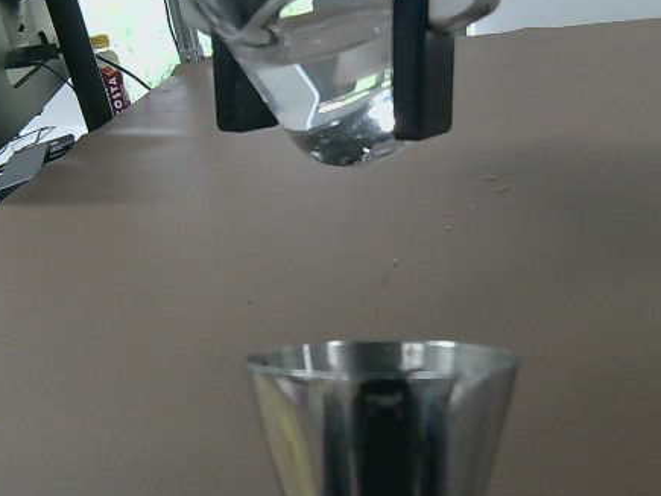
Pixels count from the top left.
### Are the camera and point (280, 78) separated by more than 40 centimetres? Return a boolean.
False

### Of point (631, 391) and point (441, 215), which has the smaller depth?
Should be point (631, 391).

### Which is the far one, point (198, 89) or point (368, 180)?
That's point (198, 89).

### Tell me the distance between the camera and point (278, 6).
Its depth is about 15.3 centimetres.

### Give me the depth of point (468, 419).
Roughly 10.7 centimetres.

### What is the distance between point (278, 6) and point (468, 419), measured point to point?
I'd say 9.6 centimetres.

